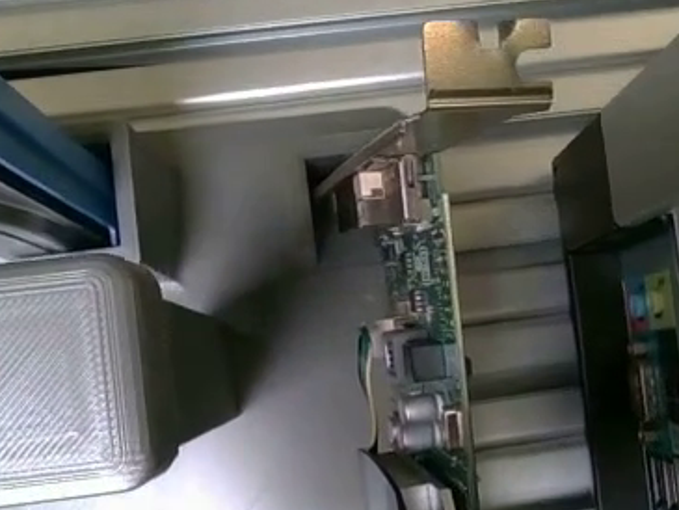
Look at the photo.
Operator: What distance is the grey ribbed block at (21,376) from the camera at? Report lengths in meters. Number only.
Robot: 0.085
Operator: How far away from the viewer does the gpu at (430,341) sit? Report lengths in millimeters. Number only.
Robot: 152
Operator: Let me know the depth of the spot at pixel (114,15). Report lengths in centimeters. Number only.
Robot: 24.7
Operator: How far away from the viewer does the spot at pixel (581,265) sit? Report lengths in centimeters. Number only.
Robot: 21.6
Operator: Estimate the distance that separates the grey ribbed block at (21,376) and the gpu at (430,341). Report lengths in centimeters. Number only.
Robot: 8.8
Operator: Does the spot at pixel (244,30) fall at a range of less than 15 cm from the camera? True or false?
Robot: False
